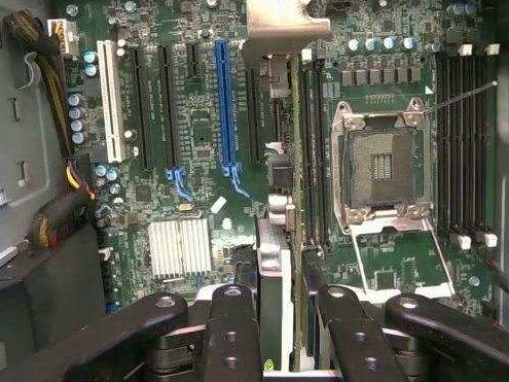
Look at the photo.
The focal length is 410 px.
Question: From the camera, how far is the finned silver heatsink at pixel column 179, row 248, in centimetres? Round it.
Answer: 30 centimetres

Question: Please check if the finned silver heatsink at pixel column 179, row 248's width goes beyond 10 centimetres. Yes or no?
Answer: no

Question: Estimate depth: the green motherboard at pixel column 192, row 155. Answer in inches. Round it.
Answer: 12 inches

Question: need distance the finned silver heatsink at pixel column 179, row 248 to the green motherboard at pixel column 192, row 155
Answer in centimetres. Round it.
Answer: 7 centimetres

